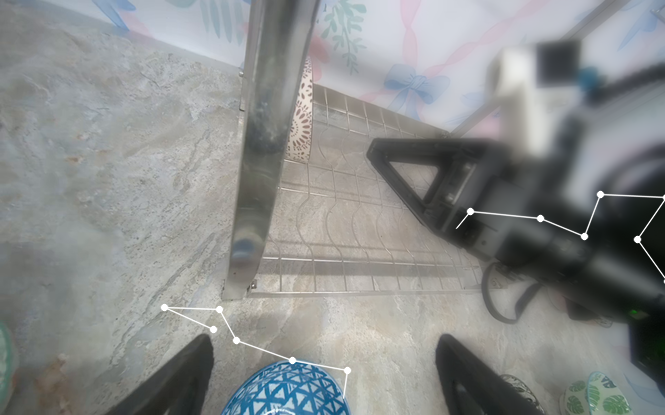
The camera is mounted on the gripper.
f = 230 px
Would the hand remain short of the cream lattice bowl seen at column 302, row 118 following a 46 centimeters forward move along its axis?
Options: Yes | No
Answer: No
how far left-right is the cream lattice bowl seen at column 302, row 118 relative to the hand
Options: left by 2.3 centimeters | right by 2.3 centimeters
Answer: left by 2.3 centimeters
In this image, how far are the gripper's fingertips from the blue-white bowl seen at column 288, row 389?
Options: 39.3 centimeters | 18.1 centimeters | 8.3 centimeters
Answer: 18.1 centimeters
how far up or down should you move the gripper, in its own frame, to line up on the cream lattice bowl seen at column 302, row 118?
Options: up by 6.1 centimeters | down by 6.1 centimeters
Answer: up by 6.1 centimeters
